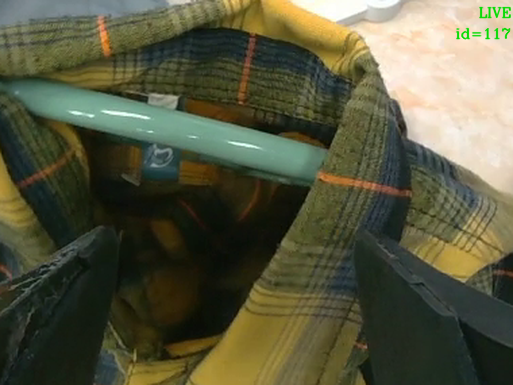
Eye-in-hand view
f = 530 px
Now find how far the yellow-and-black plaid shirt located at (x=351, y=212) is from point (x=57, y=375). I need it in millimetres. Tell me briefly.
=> It comes to 86 mm.
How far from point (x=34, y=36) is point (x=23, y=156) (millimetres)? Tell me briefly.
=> 34 mm or so.
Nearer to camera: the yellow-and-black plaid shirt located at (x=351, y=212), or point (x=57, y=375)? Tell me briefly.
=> Point (x=57, y=375).
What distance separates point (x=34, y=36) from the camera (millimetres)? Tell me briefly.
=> I'd say 141 mm.
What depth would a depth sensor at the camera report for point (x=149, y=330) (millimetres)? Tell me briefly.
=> It's 195 mm away.
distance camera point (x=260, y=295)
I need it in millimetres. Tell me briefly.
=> Around 156 mm.
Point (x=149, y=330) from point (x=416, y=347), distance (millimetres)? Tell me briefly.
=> About 123 mm.
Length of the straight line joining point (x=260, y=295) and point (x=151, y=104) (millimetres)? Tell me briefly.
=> Close to 68 mm.
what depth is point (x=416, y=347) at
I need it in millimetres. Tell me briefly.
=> Maybe 96 mm.
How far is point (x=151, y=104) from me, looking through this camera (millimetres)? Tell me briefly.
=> It's roughly 166 mm from the lens.
